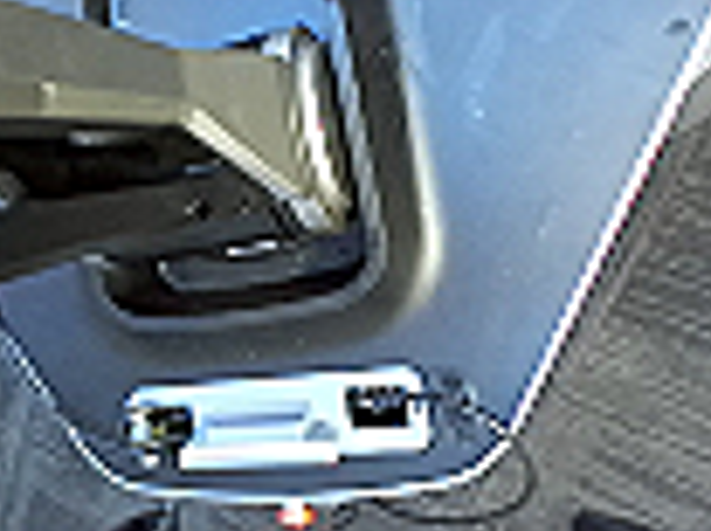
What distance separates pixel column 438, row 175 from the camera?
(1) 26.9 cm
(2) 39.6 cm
2
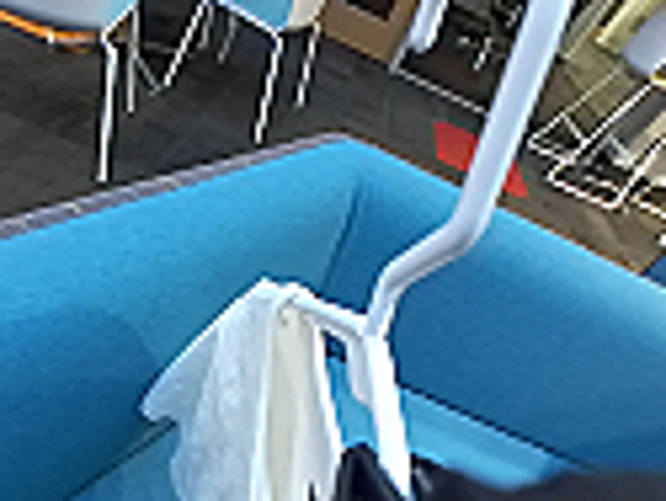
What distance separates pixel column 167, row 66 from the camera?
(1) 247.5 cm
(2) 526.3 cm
1
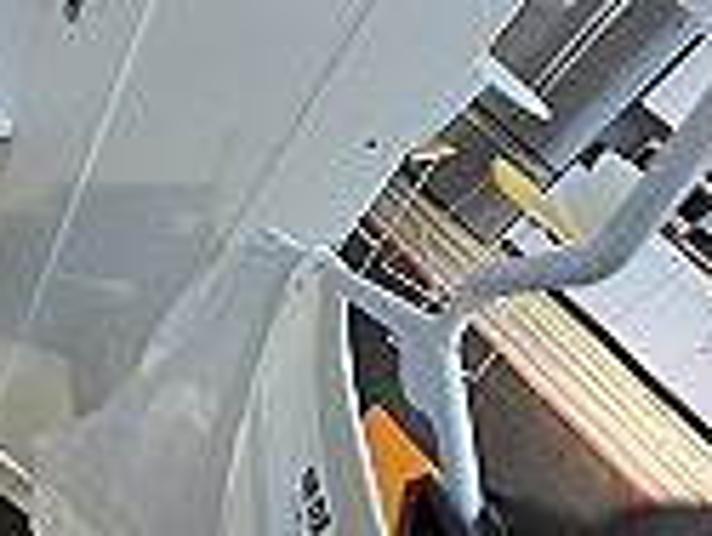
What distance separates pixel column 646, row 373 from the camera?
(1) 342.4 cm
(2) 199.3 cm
1
